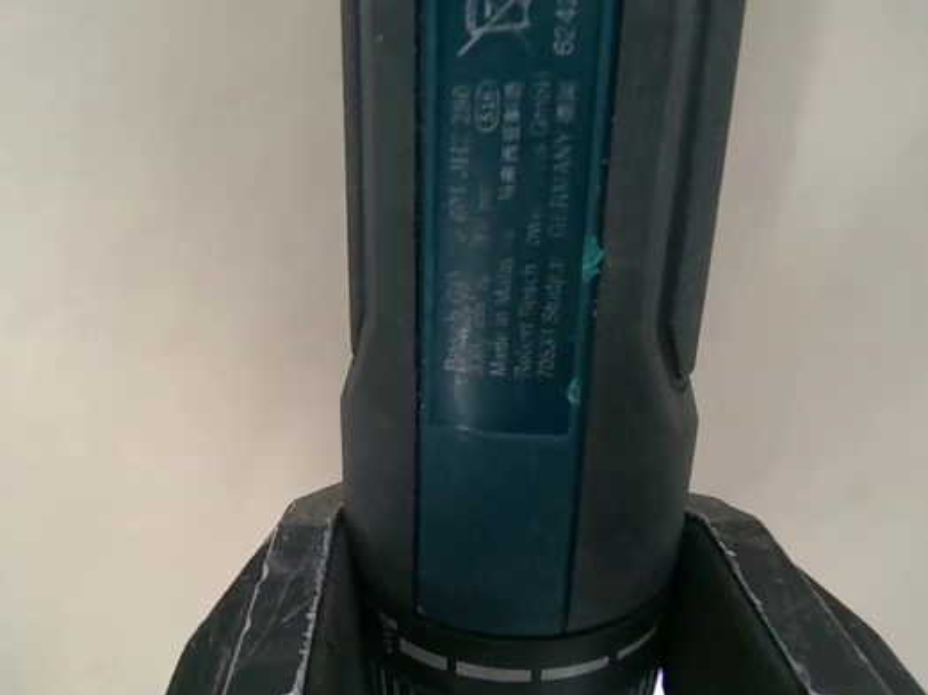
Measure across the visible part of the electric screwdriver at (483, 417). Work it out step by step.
Real span ≈ 3.6 cm
Opposite edges: (342, 417), (695, 417)
Span in pixels = 695 - 342 = 353 px
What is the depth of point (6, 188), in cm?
11.1
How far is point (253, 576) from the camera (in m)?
0.071
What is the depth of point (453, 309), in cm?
6.2
